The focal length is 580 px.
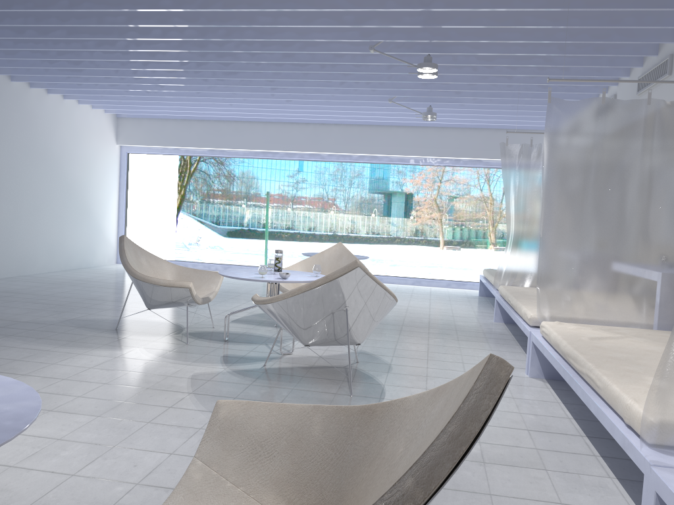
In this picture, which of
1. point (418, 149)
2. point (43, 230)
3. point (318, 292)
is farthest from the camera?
point (418, 149)

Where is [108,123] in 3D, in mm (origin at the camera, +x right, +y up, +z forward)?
(-3700, 2081, 9442)

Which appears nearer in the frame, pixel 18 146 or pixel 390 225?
pixel 18 146

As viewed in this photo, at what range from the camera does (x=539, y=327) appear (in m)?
4.08

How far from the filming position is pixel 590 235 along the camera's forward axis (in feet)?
12.6

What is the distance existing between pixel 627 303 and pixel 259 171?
832 cm

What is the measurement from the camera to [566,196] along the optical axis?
12.6 feet

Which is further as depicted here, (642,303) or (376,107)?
(376,107)

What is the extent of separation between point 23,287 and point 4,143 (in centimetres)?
194

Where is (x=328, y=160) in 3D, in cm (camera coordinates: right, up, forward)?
(-13, 147, 930)

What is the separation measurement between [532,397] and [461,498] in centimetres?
149

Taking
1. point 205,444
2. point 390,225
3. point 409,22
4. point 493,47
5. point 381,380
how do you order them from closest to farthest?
point 205,444 → point 381,380 → point 409,22 → point 493,47 → point 390,225

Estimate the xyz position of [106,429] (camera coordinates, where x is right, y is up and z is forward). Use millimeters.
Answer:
(-1017, -779, 2574)

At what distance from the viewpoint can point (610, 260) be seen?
380 centimetres

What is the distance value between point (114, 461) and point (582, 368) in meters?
2.05

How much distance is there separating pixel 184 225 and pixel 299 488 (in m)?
10.5

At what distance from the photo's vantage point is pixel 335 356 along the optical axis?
164 inches

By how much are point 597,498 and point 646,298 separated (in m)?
2.02

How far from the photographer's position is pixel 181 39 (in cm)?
505

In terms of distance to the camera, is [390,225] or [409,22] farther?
[390,225]

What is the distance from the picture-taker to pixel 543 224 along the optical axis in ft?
12.7

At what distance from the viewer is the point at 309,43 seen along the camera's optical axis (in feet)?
17.1

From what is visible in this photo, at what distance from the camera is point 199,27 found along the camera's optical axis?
501 centimetres
